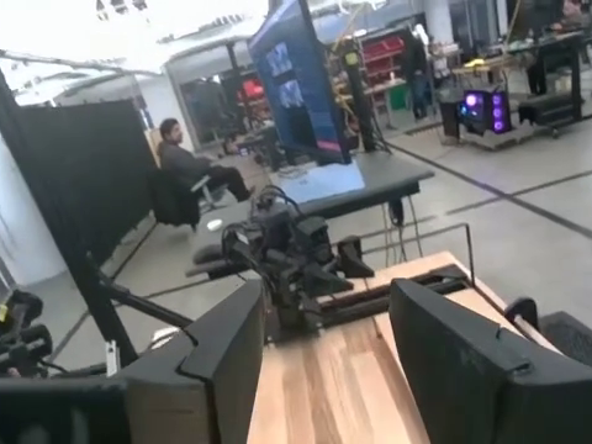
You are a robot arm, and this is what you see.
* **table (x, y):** (318, 184)
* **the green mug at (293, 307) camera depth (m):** not in view
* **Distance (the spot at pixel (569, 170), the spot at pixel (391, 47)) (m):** 2.65
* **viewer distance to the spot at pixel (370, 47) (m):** 5.05
